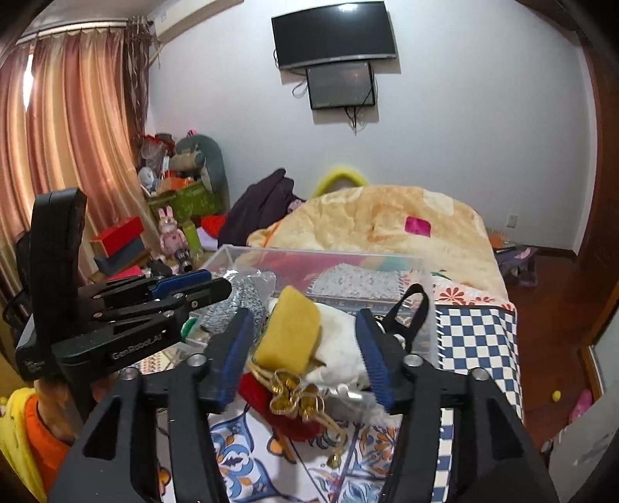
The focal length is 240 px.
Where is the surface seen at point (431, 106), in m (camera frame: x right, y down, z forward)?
(0.776, -0.906, 1.076)

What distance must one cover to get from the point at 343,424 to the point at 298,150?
1.596 meters

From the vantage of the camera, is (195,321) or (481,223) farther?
(481,223)

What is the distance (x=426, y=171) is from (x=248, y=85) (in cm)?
134.2

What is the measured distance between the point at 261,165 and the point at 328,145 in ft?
1.685

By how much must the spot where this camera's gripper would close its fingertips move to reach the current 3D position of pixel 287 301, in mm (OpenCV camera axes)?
(-12, -3, 46)

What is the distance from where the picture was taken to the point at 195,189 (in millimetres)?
1541

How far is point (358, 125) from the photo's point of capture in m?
1.301

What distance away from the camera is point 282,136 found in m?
1.480

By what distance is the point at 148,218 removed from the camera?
1.553 m

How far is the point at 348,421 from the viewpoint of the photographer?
0.169 meters

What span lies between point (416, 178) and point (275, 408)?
61.71 inches

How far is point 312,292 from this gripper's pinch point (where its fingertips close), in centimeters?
18.1

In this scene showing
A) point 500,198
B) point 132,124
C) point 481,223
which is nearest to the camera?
point 481,223

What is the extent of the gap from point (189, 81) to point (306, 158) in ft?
4.028

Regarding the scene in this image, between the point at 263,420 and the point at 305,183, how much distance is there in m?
1.590

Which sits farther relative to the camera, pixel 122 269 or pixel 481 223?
pixel 122 269

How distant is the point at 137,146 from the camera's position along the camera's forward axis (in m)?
1.541

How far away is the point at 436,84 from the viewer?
98.2 centimetres

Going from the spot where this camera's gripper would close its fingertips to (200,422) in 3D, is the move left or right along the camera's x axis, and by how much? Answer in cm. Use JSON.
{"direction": "left", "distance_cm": 2.9}

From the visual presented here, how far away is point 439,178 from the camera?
1.299 metres

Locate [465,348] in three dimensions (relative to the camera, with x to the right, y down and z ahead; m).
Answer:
(0.174, 0.098, 0.199)

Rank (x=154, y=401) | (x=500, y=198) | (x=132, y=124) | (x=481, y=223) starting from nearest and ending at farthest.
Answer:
(x=154, y=401)
(x=481, y=223)
(x=500, y=198)
(x=132, y=124)

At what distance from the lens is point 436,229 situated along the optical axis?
2.135ft

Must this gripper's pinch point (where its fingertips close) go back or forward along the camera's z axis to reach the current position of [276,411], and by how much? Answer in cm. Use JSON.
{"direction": "back", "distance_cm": 2.1}

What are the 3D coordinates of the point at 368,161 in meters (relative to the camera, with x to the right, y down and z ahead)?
(0.423, -0.609, 1.409)
